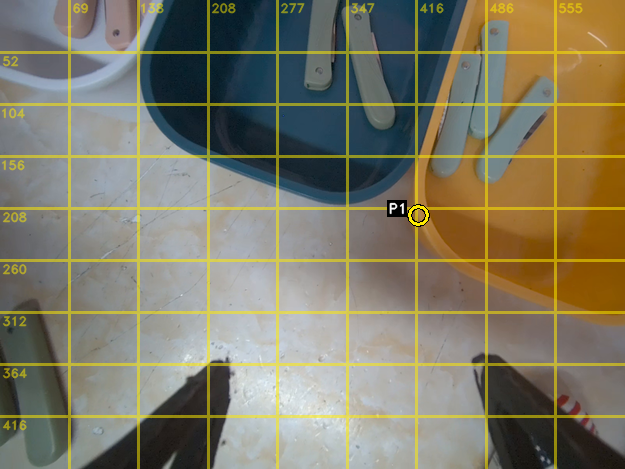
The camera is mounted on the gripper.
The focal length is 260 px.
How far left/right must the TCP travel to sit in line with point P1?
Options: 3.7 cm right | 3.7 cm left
3.7 cm right
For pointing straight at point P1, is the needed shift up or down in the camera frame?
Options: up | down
up
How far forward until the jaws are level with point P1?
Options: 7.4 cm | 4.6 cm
7.4 cm
